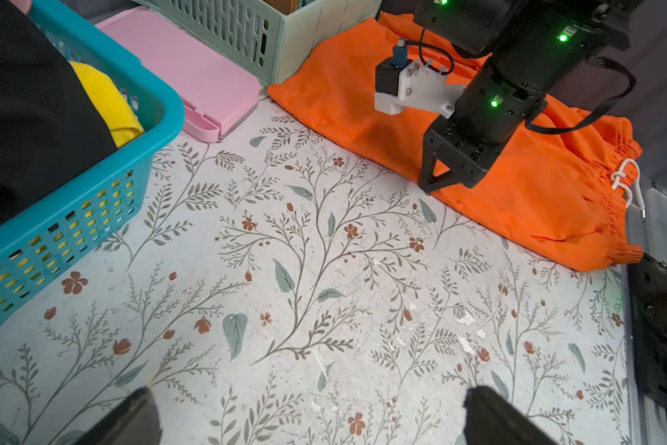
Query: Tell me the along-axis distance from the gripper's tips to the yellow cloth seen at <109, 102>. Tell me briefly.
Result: Around 15.0 centimetres to go.
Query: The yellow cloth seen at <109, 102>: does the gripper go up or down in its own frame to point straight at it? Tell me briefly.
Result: It's up.
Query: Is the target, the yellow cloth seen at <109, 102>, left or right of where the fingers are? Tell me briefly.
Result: I'd say left.
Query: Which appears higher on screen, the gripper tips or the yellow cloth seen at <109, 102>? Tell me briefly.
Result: In the picture, the yellow cloth seen at <109, 102> appears higher than the gripper tips.
